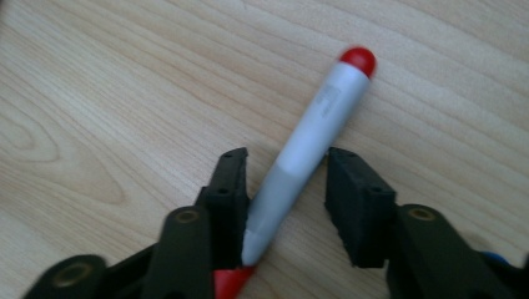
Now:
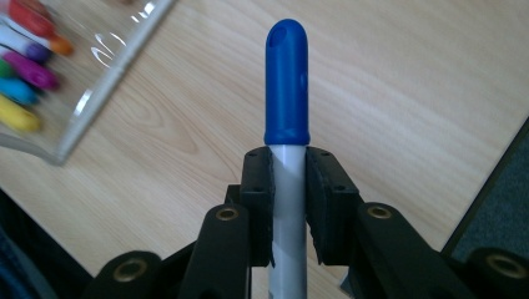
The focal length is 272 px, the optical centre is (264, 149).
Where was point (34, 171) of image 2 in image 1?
out of view
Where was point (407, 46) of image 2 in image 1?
out of view
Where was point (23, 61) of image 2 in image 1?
out of view
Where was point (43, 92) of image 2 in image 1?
out of view
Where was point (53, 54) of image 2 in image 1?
out of view
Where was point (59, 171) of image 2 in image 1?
out of view
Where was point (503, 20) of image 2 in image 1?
out of view
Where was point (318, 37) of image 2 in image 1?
out of view
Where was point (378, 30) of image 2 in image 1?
out of view
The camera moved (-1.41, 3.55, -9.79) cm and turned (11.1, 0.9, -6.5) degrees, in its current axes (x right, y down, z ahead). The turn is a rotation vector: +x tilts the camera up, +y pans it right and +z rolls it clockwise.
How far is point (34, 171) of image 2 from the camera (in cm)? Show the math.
Match in image 1: out of view, so can't triangulate
Depth ~ 21.6 cm
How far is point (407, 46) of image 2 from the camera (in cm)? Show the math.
Match in image 1: out of view, so can't triangulate
Depth ~ 21.2 cm
